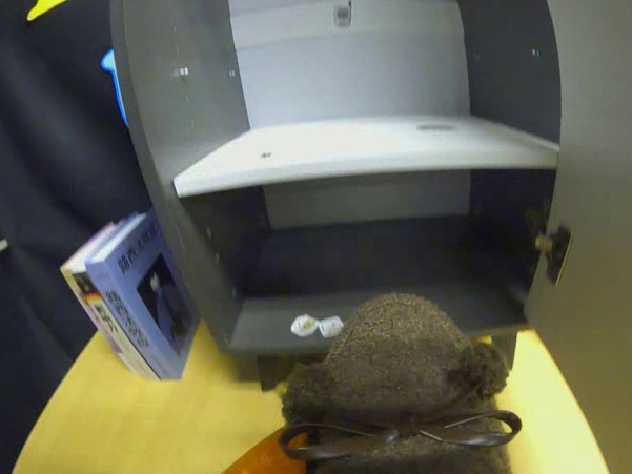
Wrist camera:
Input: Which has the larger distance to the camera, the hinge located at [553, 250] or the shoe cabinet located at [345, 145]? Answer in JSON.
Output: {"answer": "shoe cabinet"}
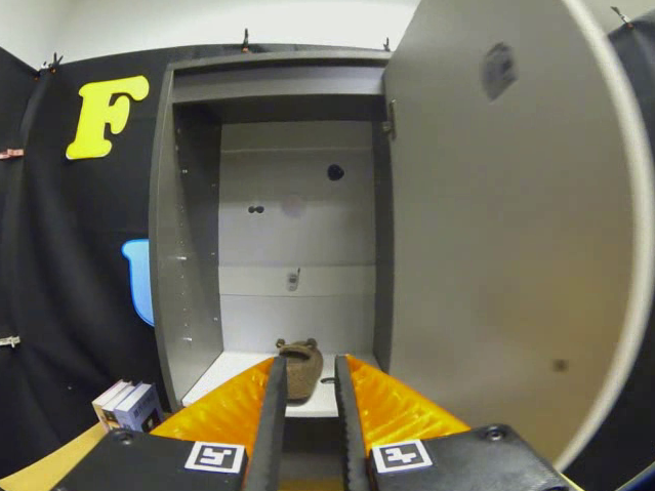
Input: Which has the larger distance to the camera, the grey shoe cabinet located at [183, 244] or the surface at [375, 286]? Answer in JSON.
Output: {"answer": "surface at [375, 286]"}
